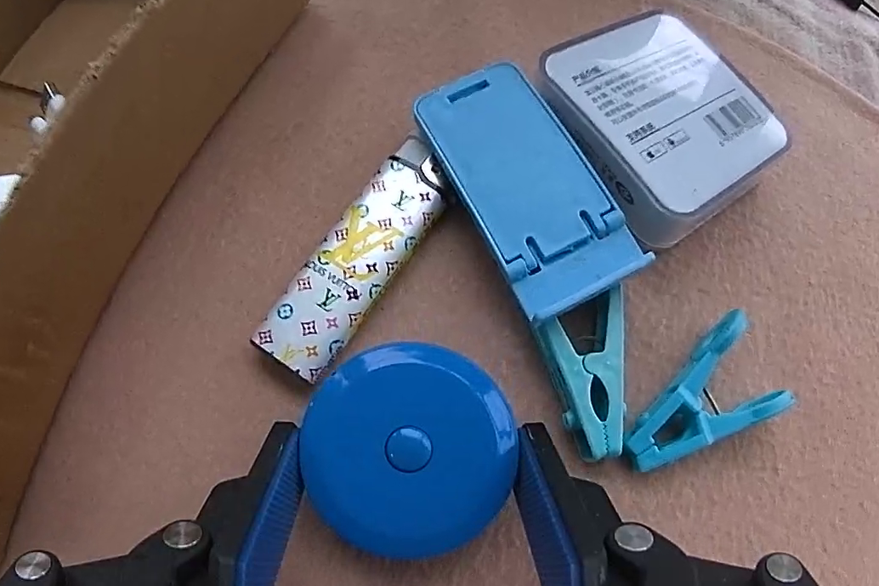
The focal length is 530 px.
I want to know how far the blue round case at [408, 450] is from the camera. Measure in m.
0.110 meters or so.
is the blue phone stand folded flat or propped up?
it's folded flat.
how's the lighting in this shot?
soft and fairly even, with some glare
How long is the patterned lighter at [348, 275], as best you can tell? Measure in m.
I'd say 0.073 meters.
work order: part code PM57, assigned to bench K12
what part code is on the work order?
PM57
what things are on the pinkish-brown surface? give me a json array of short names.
["blue round object with a button", "patterned lighter", "blue phone stand", "clear plastic box", "teal clothespin", "teal clothespin", "cardboard box"]
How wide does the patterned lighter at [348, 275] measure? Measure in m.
Best guess: 0.023 meters.
